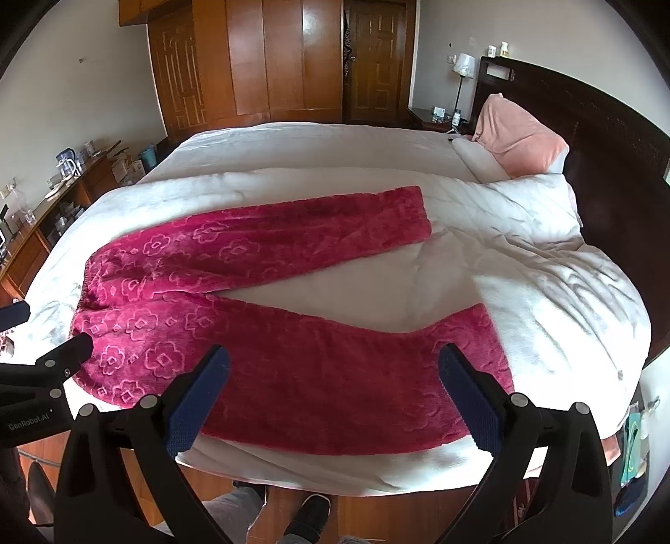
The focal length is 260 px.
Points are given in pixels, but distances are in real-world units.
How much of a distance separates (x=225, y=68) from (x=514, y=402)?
305.3 cm

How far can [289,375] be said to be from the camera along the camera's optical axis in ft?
1.159

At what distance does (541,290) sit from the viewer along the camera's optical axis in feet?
1.182

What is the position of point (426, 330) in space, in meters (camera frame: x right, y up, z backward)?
(0.142, -0.091, -0.382)

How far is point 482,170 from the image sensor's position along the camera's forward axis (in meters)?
0.979

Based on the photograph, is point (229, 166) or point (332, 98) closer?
point (229, 166)

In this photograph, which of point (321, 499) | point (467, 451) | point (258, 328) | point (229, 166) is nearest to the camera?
point (467, 451)

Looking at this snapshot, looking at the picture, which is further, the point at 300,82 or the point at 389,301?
the point at 300,82

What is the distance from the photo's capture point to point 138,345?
37.0cm

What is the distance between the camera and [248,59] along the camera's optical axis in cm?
183.1

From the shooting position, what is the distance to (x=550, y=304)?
1.066ft

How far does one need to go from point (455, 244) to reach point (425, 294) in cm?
14.8

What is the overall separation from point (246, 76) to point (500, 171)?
2.457 meters

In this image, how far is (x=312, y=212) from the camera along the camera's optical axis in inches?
21.19

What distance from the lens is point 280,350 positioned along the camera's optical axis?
1.230 ft

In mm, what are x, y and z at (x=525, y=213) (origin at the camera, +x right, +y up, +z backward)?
(532, 167, -574)

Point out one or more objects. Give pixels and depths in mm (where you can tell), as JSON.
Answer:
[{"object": "bed", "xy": [545, 293], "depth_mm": 355}, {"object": "dark headboard", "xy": [607, 124]}, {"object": "pink pillow", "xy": [520, 138], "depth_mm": 813}]

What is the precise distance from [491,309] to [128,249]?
80.7 centimetres
